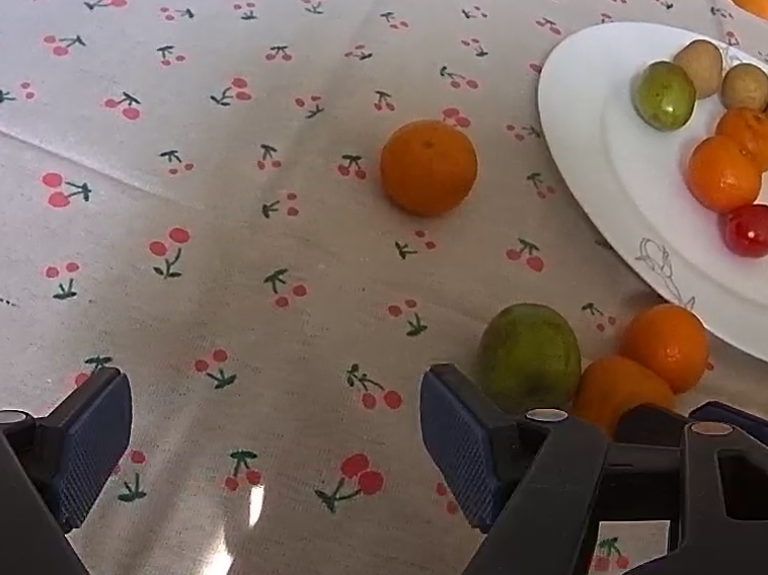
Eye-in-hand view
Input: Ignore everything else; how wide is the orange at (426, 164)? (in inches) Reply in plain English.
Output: Close to 1.3 in.
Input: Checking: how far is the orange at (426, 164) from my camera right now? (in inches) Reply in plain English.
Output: Approximately 9.6 in.
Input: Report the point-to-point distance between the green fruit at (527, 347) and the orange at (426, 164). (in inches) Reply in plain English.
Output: About 2.9 in.
